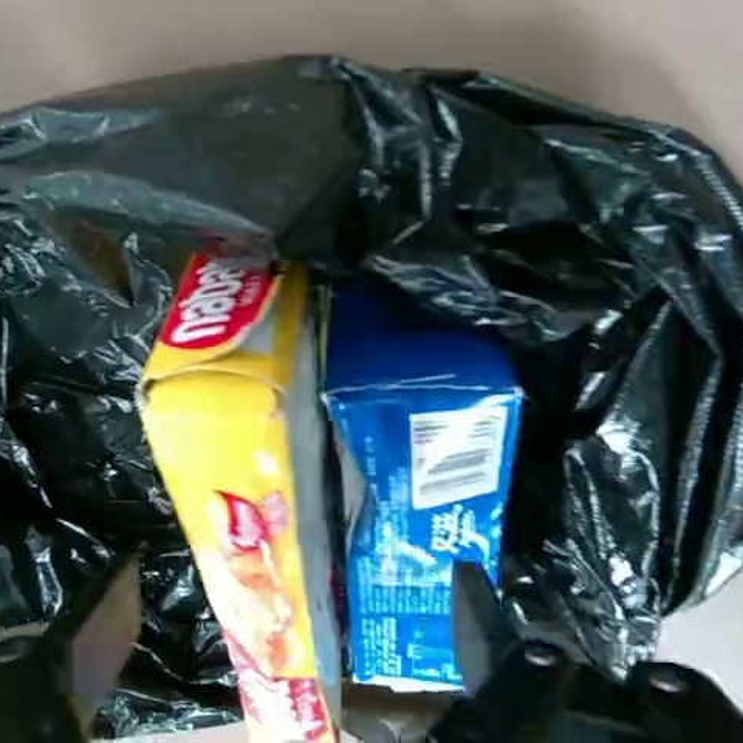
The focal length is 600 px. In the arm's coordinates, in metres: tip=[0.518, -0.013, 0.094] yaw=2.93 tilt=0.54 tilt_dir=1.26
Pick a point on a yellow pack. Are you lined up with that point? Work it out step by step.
Yellow pack: at (236, 527)
Going straight down, the gripper lands at: (299, 564)
Gap right in the image ≈ -0.014 m
Gap up in the image ≈ 0.018 m
Image right, in the arm's axes = (cos(yaw), sin(yaw)) = (cos(2.93), sin(2.93)) = (-0.978, 0.210)
Image up, in the arm's axes = (-sin(yaw), cos(yaw)) = (-0.210, -0.978)
Move = gap right * image right + gap up * image up = -0.014 * (-0.978, 0.210) + 0.018 * (-0.210, -0.978) = (0.010, -0.021) m
Target = tip + move = (0.518, -0.013) + (0.010, -0.021) = (0.528, -0.034) m
Length of the move = sqrt(0.010^2 + (-0.021)^2) = 0.023 m
Lined up (within 0.02 m)? 0.023 >= 0.02, so no
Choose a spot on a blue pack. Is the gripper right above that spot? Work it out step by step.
Blue pack: at (429, 496)
Going straight down, the gripper lands at: (299, 564)
Gap right in the image ≈ 0.036 m
Gap up in the image ≈ -0.001 m
Image right, in the arm's axes = (cos(yaw), sin(yaw)) = (cos(2.93), sin(2.93)) = (-0.978, 0.210)
Image up, in the arm's axes = (-sin(yaw), cos(yaw)) = (-0.210, -0.978)
Move = gap right * image right + gap up * image up = 0.036 * (-0.978, 0.210) + (-0.001) * (-0.210, -0.978) = (-0.035, 0.009) m
Target = tip + move = (0.518, -0.013) + (-0.035, 0.009) = (0.483, -0.004) m
Length of the move = sqrt((-0.035)^2 + 0.009^2) = 0.036 m
Lined up (within 0.02 m)? 0.036 >= 0.02, so no
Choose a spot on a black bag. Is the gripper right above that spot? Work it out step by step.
Black bag: at (606, 263)
Going straight down, the gripper lands at: (299, 564)
Gap right in the image ≈ 0.076 m
Gap up in the image ≈ 0.063 m
Image right, in the arm's axes = (cos(yaw), sin(yaw)) = (cos(2.93), sin(2.93)) = (-0.978, 0.210)
Image up, in the arm's axes = (-sin(yaw), cos(yaw)) = (-0.210, -0.978)
Move = gap right * image right + gap up * image up = 0.076 * (-0.978, 0.210) + 0.063 * (-0.210, -0.978) = (-0.088, -0.046) m
Target = tip + move = (0.518, -0.013) + (-0.088, -0.046) = (0.430, -0.059) m
Length of the move = sqrt((-0.088)^2 + (-0.046)^2) = 0.099 m
Lined up (within 0.02 m)? 0.099 >= 0.02, so no
